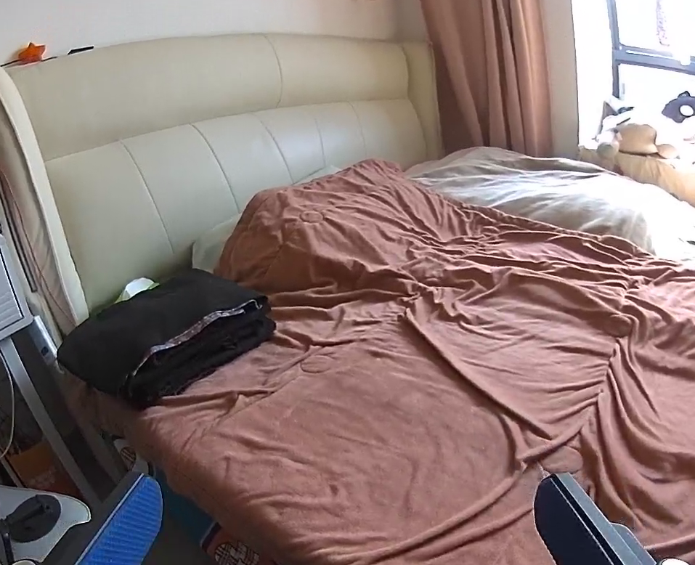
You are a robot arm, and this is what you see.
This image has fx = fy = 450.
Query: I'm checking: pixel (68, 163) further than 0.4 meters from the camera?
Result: yes
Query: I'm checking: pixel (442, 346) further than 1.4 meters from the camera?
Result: no
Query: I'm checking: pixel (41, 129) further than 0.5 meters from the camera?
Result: yes
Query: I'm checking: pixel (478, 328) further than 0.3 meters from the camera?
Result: yes
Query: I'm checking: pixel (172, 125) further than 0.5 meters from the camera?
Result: yes
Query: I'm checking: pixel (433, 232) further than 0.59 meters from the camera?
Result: yes
